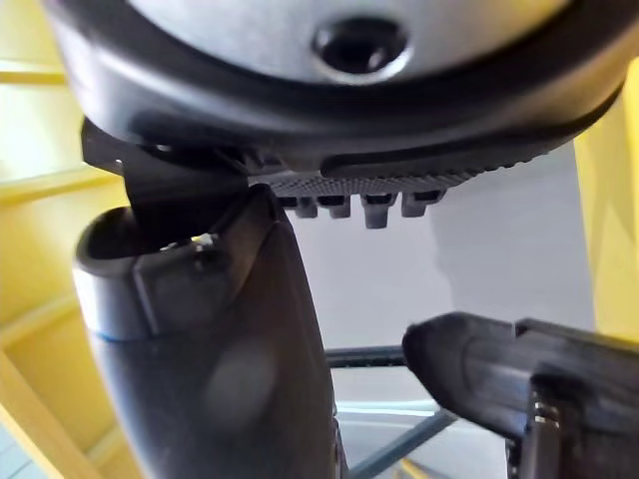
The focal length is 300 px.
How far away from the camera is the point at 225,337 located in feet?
0.202

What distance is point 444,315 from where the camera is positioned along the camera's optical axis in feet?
0.201

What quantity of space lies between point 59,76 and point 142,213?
11.4cm

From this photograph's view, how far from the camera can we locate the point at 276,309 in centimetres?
7.3

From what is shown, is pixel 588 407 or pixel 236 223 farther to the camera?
pixel 236 223

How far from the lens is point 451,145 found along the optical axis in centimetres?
6.5

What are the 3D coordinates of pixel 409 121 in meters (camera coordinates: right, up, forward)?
(0.016, 0.023, 0.058)

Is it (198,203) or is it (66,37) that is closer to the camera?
(66,37)

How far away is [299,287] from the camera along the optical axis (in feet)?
0.268

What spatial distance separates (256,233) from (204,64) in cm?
3.5

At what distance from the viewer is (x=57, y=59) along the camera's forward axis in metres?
0.126

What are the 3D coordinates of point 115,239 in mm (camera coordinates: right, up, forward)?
(-46, 1, 66)

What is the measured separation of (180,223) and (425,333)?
6.1cm

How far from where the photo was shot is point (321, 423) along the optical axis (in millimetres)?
82

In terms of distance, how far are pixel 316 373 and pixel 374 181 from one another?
55 millimetres

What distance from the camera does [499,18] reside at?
4.5 centimetres

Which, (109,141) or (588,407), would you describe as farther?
(109,141)

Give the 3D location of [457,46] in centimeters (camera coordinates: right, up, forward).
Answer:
(2.1, 3.1, 4.7)

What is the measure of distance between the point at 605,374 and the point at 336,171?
2.44 inches

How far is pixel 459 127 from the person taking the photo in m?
0.060
